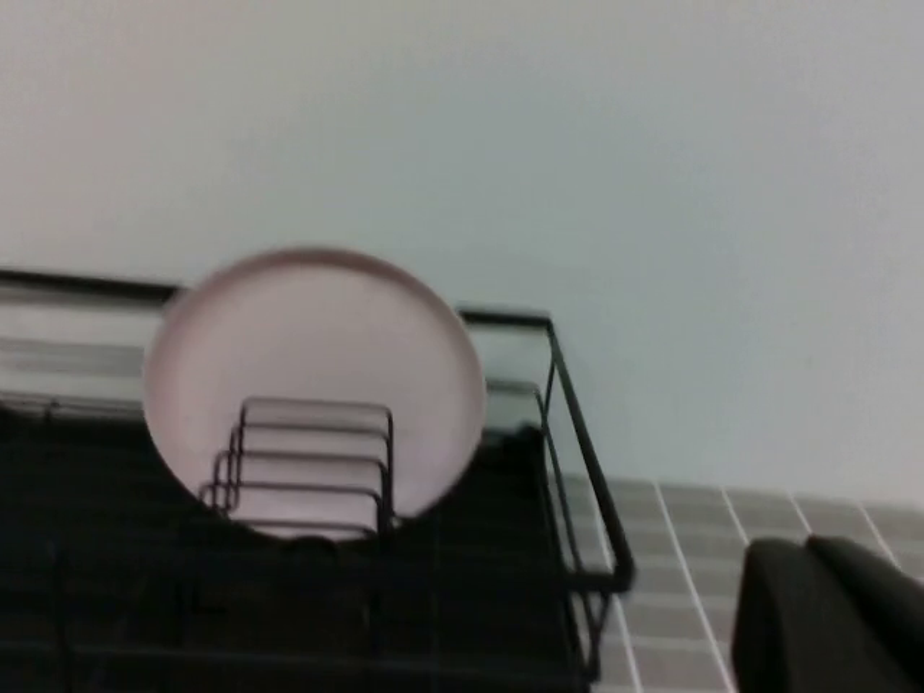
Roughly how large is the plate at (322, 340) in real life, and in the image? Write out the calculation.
True size ≈ 18.3 cm
Edge pixels: (145, 394), (485, 394)
Size in the image = 485 − 145 = 340 px
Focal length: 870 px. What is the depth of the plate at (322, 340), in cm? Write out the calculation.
Distance from the camera = focal length × true size / size in the image = 870 × 18.3 / 340 = 46.8 cm
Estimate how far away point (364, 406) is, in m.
0.490
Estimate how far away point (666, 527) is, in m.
0.508
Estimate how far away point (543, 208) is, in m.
0.534
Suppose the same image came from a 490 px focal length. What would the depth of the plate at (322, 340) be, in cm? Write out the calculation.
Distance from the camera = focal length × true size / size in the image = 490 × 18.3 / 340 = 26.4 cm
